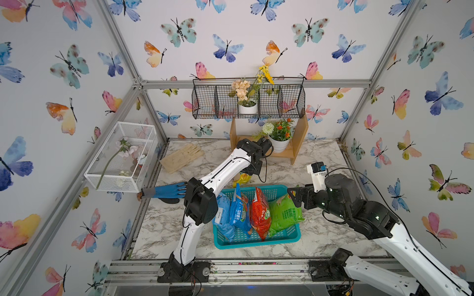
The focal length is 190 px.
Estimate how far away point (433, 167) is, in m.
0.66
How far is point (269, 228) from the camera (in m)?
0.81
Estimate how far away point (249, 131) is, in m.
1.16
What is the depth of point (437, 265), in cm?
40.3
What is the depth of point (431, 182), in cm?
66.0
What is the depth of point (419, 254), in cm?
41.0
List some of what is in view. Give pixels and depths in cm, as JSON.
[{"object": "pink artificial flower stem", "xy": [125, 148], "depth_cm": 76.1}]
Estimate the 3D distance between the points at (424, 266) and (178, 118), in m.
1.19
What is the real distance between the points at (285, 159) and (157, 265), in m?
0.82
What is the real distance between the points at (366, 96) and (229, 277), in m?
1.10
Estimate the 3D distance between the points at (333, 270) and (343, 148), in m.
0.79
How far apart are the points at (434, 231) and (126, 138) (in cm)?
120.6
